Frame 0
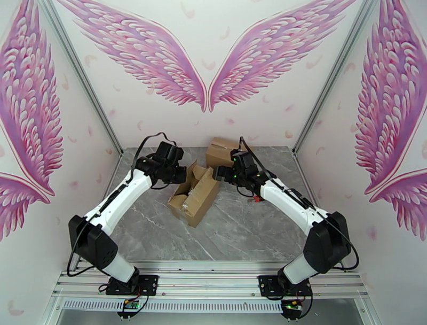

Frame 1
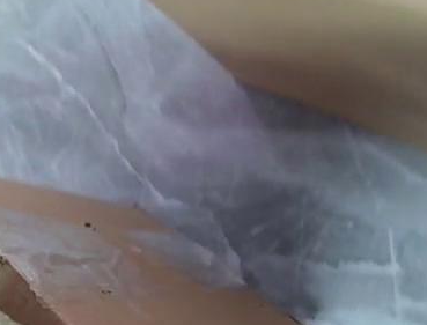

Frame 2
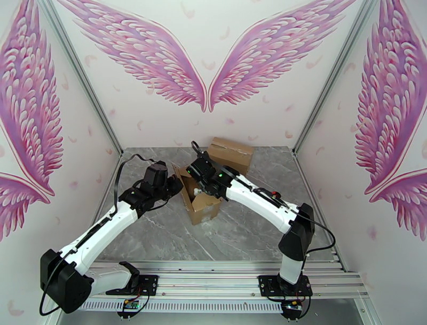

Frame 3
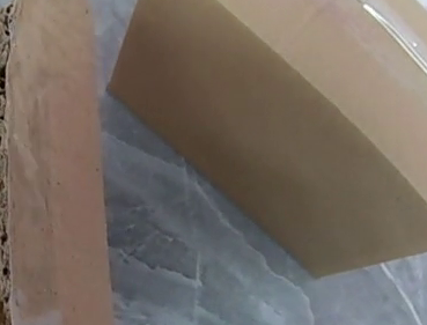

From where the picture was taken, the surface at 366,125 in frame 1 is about 28.2 cm away.
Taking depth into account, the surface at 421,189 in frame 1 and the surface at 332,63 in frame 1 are 10.5 cm apart.
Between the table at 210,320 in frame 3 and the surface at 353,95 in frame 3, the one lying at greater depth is the table at 210,320 in frame 3.
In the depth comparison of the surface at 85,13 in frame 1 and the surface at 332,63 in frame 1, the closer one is the surface at 332,63 in frame 1.
